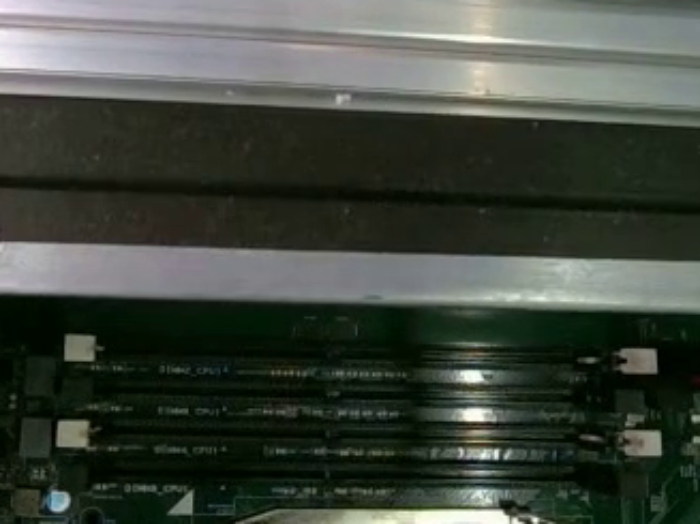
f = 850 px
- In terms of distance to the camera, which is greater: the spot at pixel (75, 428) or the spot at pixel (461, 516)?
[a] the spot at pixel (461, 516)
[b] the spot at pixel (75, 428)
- [a]
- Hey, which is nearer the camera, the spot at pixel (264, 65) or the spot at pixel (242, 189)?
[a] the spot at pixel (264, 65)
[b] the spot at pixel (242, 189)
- [b]
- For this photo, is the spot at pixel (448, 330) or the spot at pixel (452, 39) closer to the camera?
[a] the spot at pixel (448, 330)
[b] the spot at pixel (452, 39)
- [a]
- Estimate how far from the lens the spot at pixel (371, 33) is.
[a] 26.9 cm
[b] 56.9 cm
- [a]
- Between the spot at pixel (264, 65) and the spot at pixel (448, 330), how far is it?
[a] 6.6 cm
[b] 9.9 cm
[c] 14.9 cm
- [b]
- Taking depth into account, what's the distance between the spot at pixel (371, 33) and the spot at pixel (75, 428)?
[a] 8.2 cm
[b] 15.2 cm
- [b]
